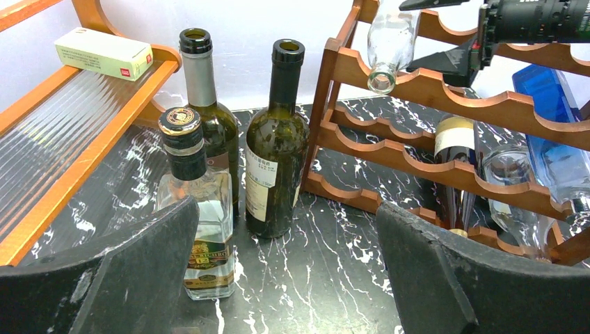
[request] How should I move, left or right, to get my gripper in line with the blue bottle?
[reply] Right, that's it.
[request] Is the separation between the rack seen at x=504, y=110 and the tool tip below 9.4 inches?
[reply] nope
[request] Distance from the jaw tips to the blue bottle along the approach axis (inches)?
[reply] 7.1 inches in the pointing direction.
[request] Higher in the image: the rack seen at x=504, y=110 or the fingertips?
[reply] In the image, the rack seen at x=504, y=110 appears higher than the fingertips.
